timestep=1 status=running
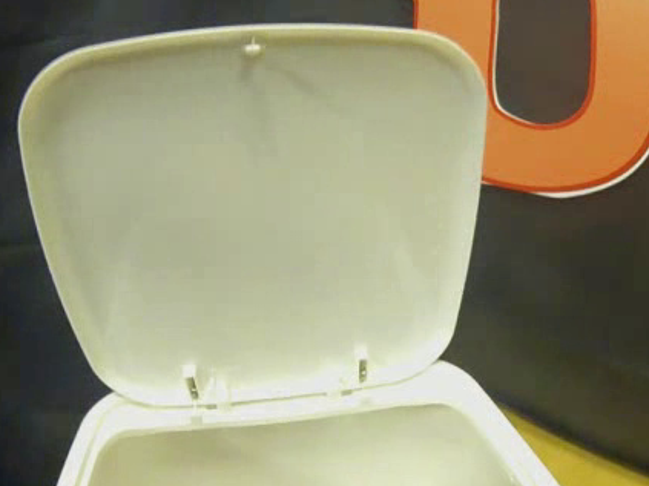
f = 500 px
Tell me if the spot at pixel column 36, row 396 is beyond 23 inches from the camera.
Yes

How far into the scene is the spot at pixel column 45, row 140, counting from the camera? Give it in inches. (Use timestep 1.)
6

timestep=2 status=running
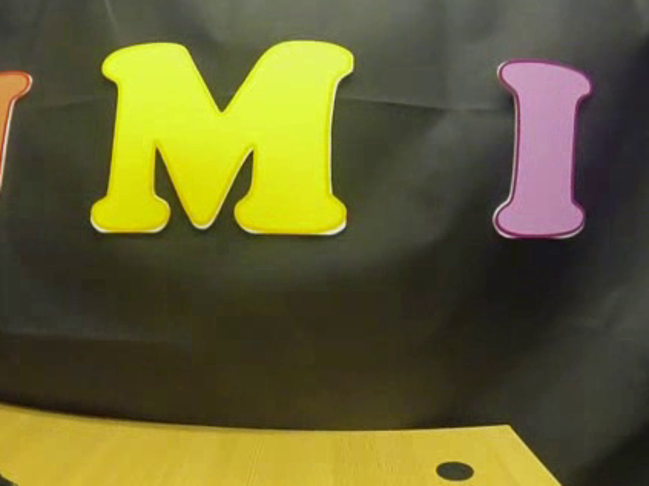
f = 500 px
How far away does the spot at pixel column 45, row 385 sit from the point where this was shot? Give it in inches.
28

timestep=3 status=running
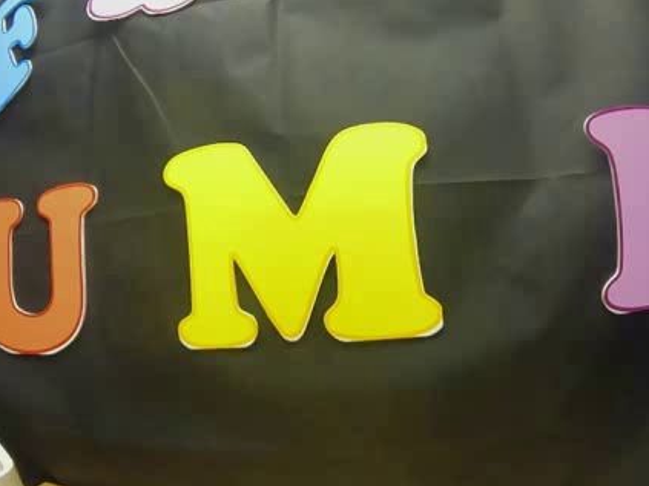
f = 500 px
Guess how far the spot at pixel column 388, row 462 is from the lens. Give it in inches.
25

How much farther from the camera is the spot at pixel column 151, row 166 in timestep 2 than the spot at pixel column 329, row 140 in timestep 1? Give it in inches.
19

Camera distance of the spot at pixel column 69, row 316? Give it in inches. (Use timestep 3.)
27

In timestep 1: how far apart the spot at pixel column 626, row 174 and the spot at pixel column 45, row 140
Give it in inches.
16

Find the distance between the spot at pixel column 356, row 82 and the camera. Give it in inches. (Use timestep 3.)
26

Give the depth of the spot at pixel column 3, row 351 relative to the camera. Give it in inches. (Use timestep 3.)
28

